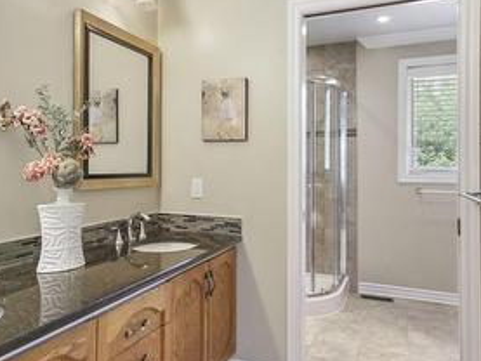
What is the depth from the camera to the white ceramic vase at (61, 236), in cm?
160.4
